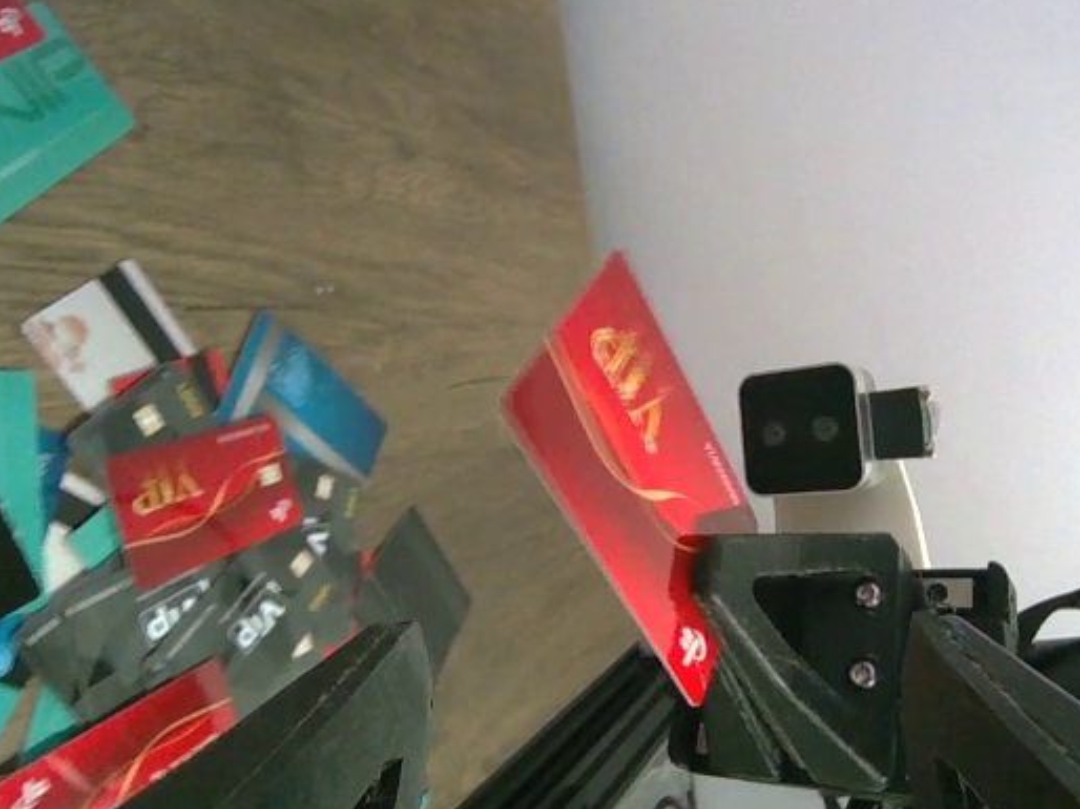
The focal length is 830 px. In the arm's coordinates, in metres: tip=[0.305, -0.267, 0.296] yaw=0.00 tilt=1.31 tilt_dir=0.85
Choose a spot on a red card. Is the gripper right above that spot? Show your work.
Red card: pixel (622, 444)
Going straight down, the gripper lands: left of the picture
Error right in the picture: about 0.052 m
Error up in the picture: about 0.044 m
Picture right, in the arm's axes = (cos(yaw), sin(yaw)) = (cos(0.00), sin(0.00)) = (1.000, 0.000)
Picture up, in the arm's axes = (-sin(yaw), cos(yaw)) = (0.000, 1.000)
Move = error right * picture right + error up * picture up = 0.052 * (1.000, 0.000) + 0.044 * (0.000, 1.000) = (0.052, 0.044) m
Target = tip + move = (0.305, -0.267) + (0.052, 0.044) = (0.357, -0.223) m
Distance to move = sqrt(0.052^2 + 0.044^2) = 0.068 m
Lined up (within 0.02 m)? 0.068 >= 0.02, so no
